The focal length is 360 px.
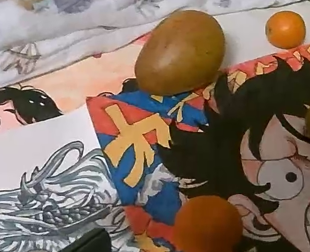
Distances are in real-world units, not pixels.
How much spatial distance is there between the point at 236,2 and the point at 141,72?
14.8 centimetres

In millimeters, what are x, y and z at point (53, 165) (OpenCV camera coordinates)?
(-66, 25, 221)

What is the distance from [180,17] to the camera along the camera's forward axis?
9.23 inches

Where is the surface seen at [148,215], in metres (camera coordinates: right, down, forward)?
(-0.004, 0.049, 0.190)

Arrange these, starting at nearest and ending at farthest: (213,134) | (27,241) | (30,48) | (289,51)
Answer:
(27,241), (213,134), (30,48), (289,51)

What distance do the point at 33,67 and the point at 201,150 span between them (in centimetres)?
14.4

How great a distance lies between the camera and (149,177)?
0.207m

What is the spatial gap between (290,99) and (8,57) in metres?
0.214

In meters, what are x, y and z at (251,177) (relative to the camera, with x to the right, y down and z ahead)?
(0.057, 0.030, 0.206)

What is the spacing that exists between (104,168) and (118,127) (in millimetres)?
31

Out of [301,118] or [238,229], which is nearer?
[238,229]

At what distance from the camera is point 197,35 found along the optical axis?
0.756ft

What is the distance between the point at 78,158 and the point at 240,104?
0.383 feet

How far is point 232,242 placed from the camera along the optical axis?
16.4 centimetres

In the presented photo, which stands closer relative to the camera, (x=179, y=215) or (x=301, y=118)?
(x=179, y=215)

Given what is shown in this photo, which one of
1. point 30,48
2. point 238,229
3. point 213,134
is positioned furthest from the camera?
point 30,48

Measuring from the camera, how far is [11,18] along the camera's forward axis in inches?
9.62

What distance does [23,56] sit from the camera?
10.07 inches

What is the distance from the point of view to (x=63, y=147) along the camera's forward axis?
230 millimetres

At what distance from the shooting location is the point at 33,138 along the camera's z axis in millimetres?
236

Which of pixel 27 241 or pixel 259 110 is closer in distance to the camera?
pixel 27 241

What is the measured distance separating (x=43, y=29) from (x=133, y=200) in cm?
15.2

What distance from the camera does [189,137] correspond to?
0.230m
